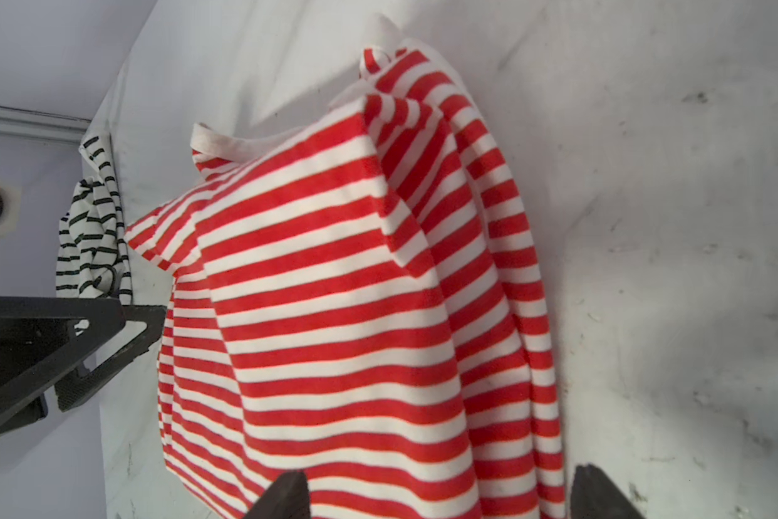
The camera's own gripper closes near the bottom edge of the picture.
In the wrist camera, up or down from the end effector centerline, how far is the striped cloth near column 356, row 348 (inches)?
Up 0.3 in.
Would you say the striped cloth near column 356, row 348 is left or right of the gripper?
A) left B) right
A) left
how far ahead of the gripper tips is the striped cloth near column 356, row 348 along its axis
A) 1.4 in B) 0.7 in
A) 1.4 in
